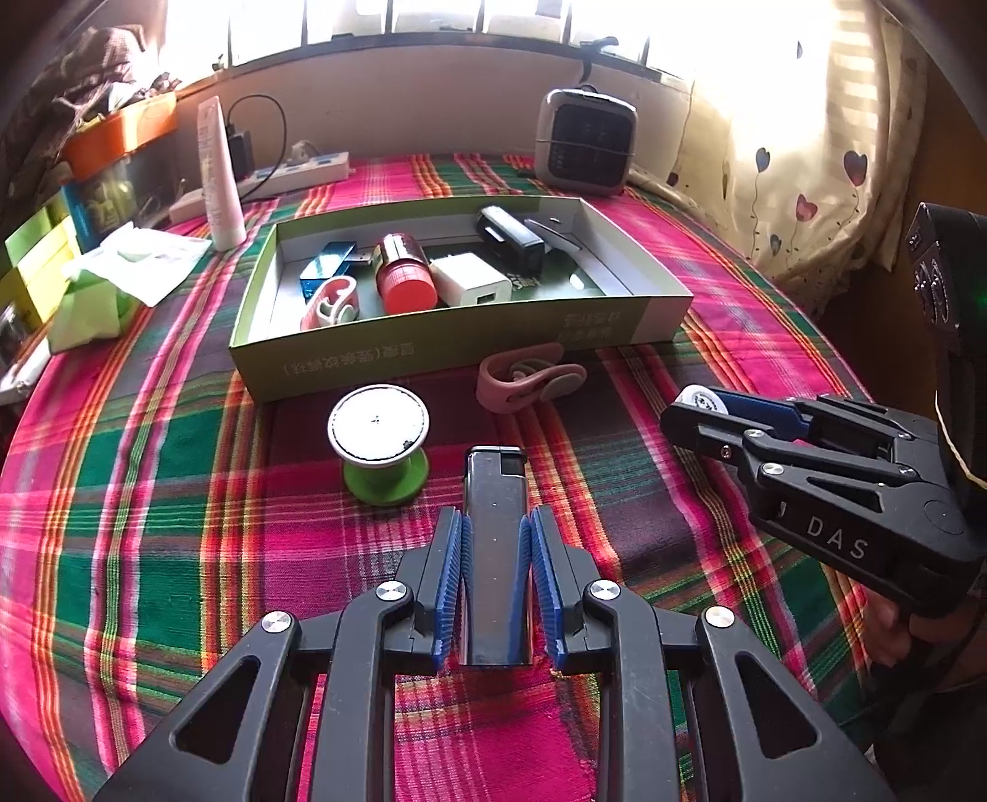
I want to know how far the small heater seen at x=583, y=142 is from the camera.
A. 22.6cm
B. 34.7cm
B
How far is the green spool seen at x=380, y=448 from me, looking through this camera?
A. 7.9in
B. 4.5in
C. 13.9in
B
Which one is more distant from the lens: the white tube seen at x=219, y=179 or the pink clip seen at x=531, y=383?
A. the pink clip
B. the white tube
B
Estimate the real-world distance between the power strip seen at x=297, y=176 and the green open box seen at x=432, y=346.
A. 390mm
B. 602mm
A
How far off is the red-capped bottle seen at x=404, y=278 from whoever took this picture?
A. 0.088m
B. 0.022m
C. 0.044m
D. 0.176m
D
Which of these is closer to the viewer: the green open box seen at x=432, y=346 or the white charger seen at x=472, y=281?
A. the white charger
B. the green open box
B
